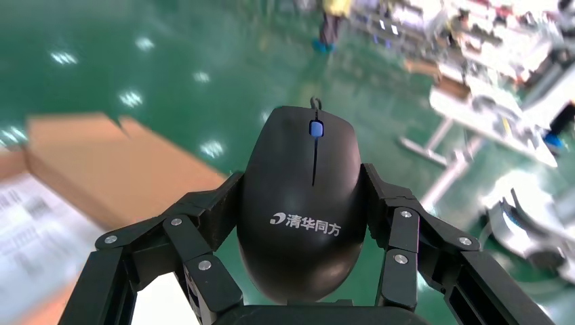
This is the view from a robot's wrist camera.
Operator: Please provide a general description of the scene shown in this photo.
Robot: A black two-jawed gripper is in the foreground, with a dark computer mouse bearing white markings between its jaws. Behind it is a blurred indoor space with a glossy green floor that reflects the overhead lights. An open cardboard box is on the left, and a white table and other cluttered items are on the right.
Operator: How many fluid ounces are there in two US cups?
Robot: Two US cups contain 16 US fluid ounces.
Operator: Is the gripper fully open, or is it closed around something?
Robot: Closed around an object
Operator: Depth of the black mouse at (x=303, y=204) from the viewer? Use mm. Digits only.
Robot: 124
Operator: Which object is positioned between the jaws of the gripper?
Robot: A computer mouse
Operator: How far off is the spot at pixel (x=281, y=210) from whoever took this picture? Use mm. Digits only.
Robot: 124
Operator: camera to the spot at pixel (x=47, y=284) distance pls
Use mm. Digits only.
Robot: 341
